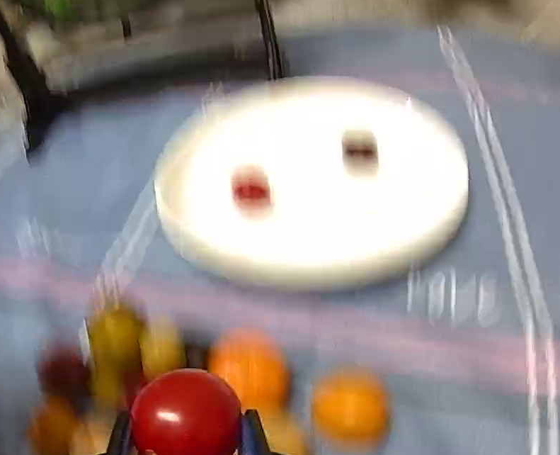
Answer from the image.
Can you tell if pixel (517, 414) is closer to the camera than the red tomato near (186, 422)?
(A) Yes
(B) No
B
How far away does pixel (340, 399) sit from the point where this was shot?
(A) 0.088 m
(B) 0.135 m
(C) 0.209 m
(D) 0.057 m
C
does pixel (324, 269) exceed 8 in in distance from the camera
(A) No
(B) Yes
B
